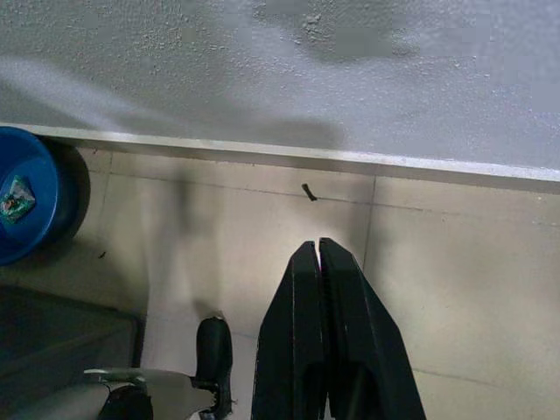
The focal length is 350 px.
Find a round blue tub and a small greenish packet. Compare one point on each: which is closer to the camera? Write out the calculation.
Round blue tub: pixel (55, 200), depth ≈ 70.2 cm
Small greenish packet: pixel (18, 201), depth ≈ 79.4 cm
Compare the depths: 70.2 < 79.4
Closer to the camera: round blue tub
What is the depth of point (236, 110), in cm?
47.6
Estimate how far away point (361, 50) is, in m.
0.291
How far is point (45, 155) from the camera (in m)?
0.711
